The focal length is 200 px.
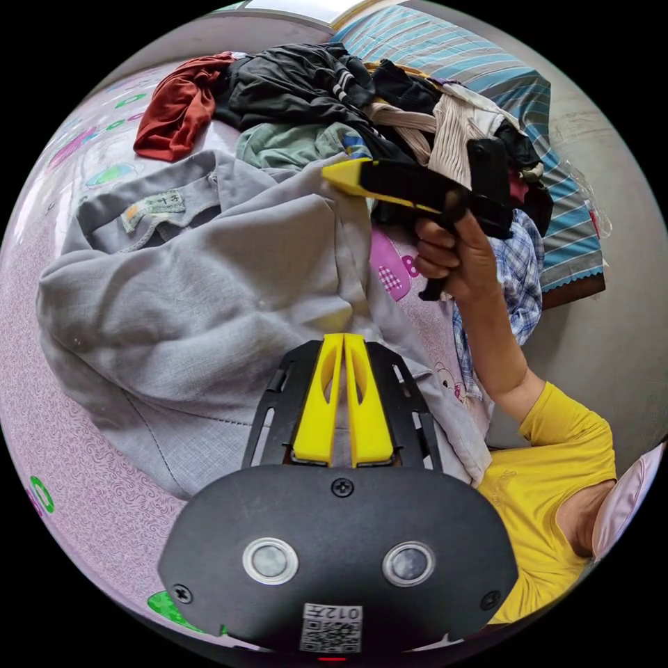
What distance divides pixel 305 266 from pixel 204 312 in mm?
84

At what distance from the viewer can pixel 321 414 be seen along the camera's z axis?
75mm

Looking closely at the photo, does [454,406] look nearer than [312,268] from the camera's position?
No

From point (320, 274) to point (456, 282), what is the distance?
137 millimetres

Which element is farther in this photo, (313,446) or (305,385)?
(305,385)

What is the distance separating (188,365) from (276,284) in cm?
8.4

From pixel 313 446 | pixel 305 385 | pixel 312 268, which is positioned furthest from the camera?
pixel 312 268

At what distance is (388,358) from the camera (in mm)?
102

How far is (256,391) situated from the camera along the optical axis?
0.13 metres

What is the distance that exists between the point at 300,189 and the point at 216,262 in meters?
0.09

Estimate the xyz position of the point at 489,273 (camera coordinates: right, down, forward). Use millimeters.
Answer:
(144, -61, 144)

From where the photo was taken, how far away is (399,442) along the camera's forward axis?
6.5 centimetres

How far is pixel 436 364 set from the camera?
0.863ft

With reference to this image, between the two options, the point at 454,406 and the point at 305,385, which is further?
the point at 454,406

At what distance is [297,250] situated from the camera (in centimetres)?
14.0

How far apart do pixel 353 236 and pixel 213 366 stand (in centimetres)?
14.7

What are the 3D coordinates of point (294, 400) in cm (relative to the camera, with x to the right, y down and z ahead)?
(-1.7, 2.6, 8.0)

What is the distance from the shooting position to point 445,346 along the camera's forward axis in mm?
286

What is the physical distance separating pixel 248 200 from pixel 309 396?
151mm

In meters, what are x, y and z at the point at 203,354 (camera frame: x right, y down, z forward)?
(-0.079, 0.009, 0.101)

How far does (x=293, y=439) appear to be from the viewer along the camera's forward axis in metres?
0.07

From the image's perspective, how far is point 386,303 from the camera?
0.20 meters

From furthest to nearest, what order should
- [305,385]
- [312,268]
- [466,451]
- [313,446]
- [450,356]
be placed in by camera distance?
[450,356] → [466,451] → [312,268] → [305,385] → [313,446]
